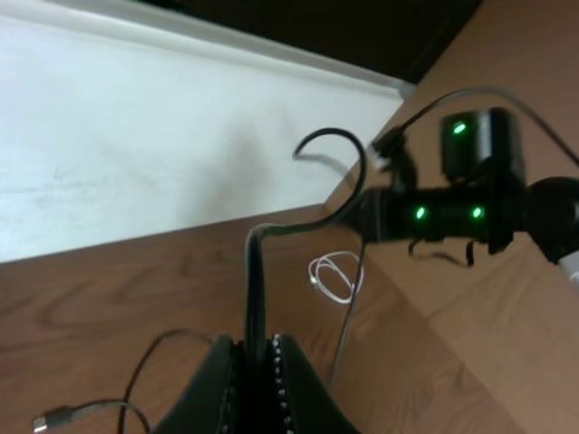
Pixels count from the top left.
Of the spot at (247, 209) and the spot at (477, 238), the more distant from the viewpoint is the spot at (247, 209).
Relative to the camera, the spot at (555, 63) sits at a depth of 0.782 m.
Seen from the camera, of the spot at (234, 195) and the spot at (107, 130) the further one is the spot at (234, 195).
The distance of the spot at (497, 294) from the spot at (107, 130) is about 0.871 m.
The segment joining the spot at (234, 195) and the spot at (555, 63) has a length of 0.664 m.
